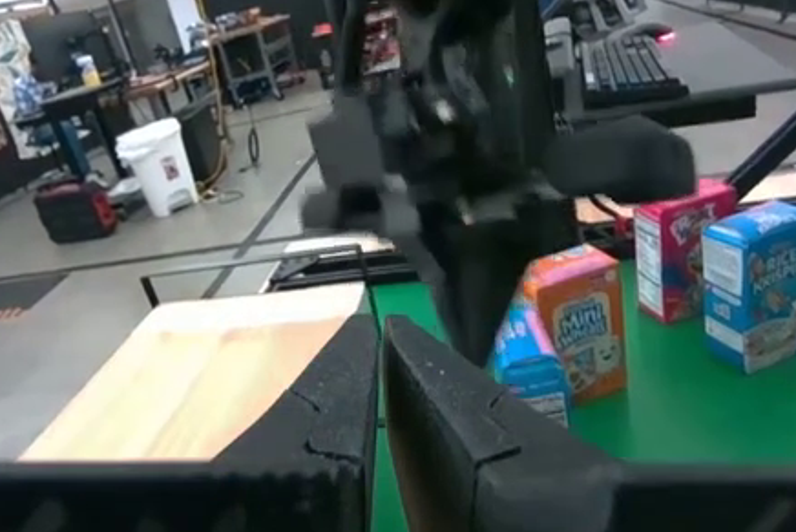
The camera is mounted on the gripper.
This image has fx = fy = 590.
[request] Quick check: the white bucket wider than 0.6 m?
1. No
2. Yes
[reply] 1
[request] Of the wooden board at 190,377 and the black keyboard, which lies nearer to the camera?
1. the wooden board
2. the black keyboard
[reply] 1
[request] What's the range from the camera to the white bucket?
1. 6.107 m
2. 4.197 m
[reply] 2
